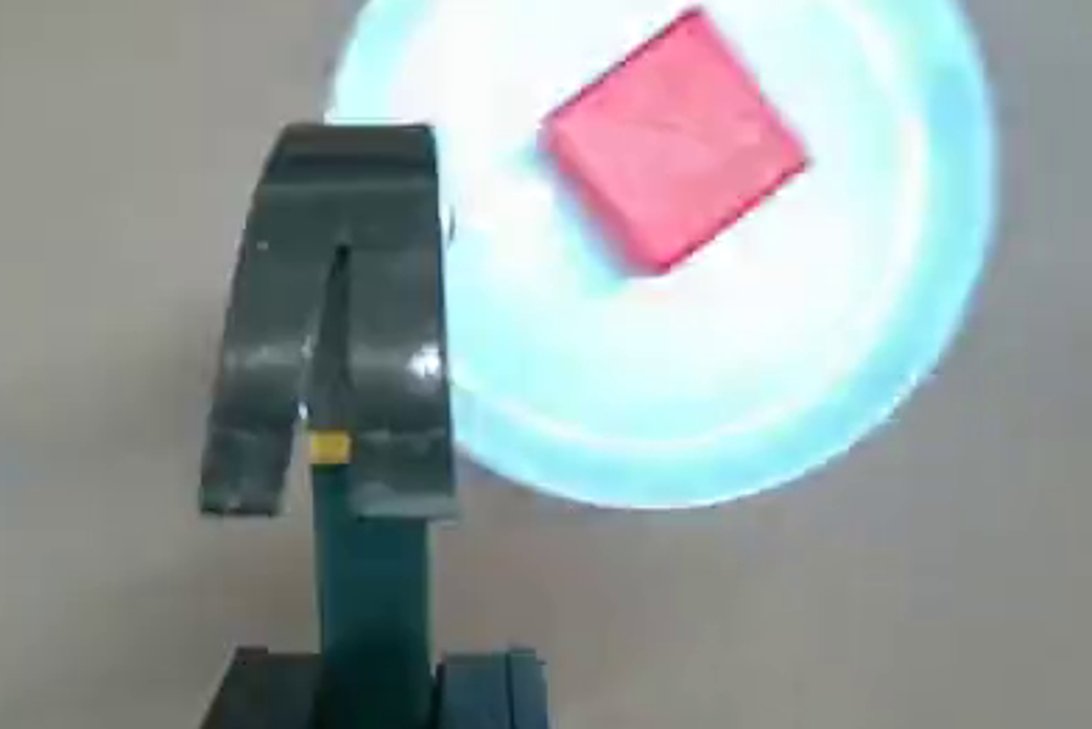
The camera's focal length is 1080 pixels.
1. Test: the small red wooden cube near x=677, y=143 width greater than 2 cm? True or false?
True.
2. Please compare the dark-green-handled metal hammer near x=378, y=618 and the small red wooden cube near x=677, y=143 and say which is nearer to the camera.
dark-green-handled metal hammer
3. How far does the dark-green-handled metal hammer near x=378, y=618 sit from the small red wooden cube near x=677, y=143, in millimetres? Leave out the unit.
181
